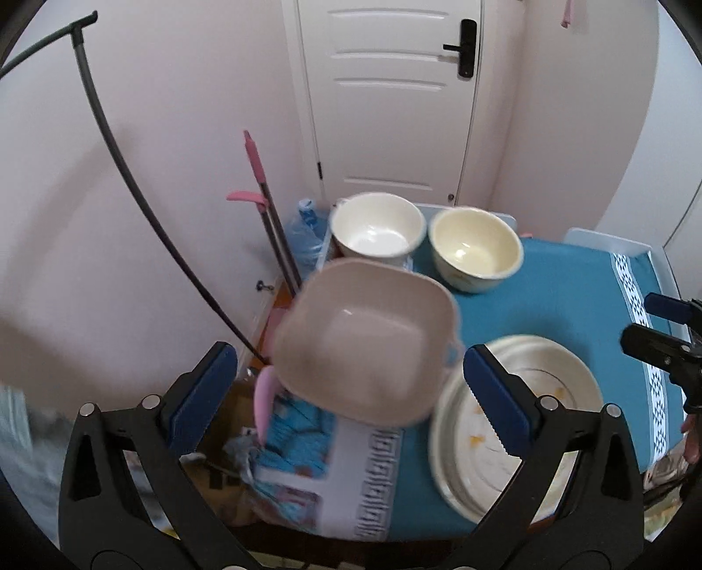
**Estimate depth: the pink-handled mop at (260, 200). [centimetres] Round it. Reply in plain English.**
I'd estimate 57 cm.

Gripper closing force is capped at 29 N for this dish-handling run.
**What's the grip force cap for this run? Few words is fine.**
Capped at 29 N

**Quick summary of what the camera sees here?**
A gripper over a table with a blue cloth, with a square beige container, two round bowls and stacked plates, and a white door behind.

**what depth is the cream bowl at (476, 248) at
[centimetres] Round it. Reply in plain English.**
Maybe 34 cm.

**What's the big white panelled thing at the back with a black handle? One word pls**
Door

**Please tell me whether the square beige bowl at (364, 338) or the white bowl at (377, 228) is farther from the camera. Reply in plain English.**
The white bowl, it's more distant.

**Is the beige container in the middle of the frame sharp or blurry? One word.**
Blurry

